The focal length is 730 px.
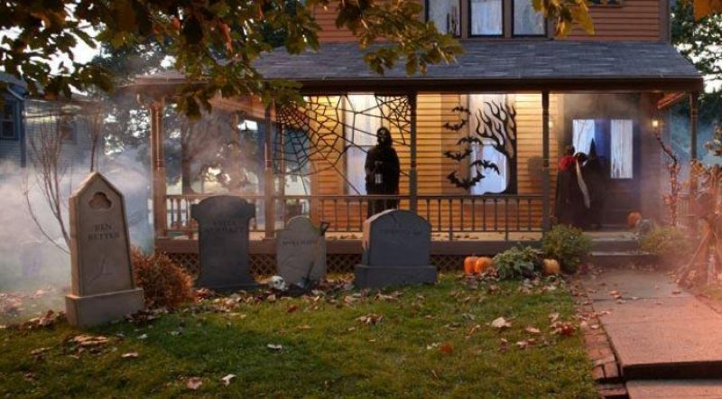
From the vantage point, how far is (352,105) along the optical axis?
55.1 ft

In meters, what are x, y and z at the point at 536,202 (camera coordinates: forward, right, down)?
(16.94, 4.06, 0.07)

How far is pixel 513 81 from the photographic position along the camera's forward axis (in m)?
13.8

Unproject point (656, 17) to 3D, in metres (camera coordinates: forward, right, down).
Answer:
(17.25, 6.96, -4.28)

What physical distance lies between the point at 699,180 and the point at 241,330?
9.83m

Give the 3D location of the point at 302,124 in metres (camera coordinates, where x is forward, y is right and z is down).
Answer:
(16.33, -1.30, -1.68)

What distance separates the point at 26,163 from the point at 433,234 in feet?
63.4

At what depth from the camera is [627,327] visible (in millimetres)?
7293

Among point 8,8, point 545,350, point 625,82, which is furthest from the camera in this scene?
point 625,82

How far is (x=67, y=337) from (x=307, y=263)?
4.33 metres

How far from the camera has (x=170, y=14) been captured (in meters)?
4.55

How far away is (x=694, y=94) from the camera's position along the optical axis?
14.0 m

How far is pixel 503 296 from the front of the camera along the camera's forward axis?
945 cm

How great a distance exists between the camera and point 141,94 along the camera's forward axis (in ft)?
49.0

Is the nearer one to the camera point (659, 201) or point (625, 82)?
point (625, 82)

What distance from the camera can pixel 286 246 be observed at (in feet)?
37.0

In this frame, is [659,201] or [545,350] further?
[659,201]

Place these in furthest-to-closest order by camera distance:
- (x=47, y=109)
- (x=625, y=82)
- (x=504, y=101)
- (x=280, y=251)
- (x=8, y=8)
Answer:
(x=47, y=109)
(x=504, y=101)
(x=625, y=82)
(x=280, y=251)
(x=8, y=8)

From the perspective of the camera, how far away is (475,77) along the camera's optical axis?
13875mm

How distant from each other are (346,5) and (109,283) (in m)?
5.27

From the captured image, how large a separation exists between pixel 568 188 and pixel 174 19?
11237 mm

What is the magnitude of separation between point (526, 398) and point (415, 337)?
6.33 feet

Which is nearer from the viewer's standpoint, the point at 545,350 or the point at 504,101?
the point at 545,350
